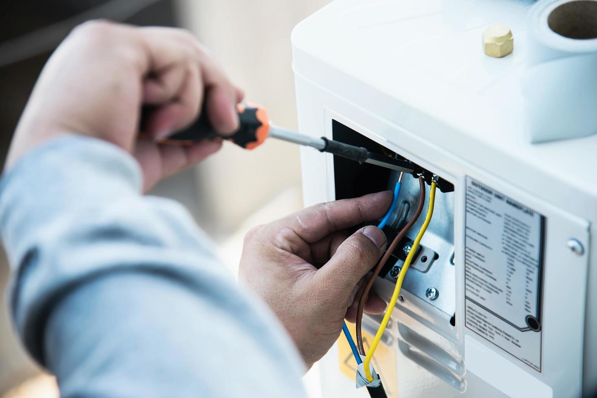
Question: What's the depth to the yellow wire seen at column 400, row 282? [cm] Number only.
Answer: 70.5

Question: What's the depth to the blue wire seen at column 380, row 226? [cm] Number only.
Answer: 73.7

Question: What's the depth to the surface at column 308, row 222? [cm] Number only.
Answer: 74.1

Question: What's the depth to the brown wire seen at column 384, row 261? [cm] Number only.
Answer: 71.5

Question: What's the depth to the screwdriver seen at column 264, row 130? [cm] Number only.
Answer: 59.3

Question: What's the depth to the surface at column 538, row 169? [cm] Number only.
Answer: 58.3

